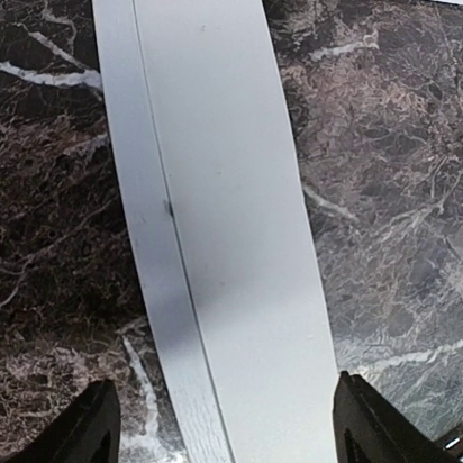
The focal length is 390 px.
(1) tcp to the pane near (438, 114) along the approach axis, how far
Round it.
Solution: 12 centimeters
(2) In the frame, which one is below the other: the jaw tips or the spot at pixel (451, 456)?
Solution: the spot at pixel (451, 456)
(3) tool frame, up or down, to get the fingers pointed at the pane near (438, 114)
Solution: up
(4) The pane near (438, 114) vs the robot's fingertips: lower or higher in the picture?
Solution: higher
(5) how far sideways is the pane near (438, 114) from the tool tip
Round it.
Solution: right: 11 centimeters
